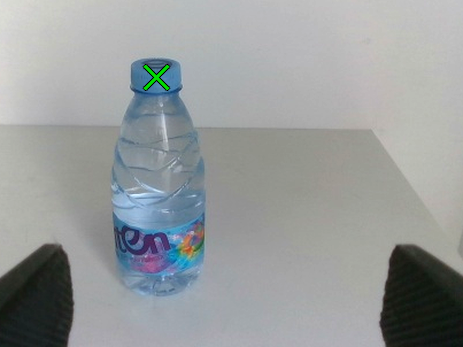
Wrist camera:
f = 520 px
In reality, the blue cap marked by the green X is 30 millimeters wide.
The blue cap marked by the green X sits 320 millimeters from the camera.
